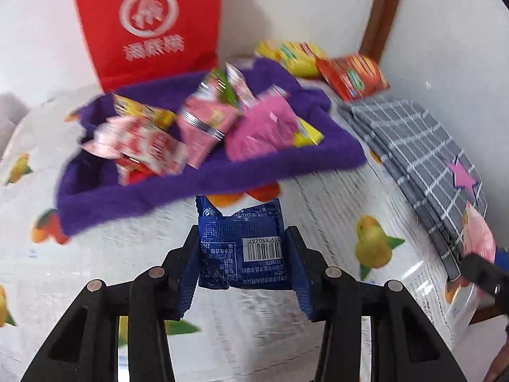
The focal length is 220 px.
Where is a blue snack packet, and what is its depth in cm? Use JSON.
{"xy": [240, 245], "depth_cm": 10.3}
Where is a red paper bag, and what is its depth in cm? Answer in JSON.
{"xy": [149, 4], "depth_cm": 21.5}
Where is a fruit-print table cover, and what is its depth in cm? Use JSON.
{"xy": [235, 338], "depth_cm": 14.3}
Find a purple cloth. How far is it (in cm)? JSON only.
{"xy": [90, 198], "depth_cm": 17.4}
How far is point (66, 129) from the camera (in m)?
0.28
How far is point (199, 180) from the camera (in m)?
0.21
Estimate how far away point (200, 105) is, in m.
0.23
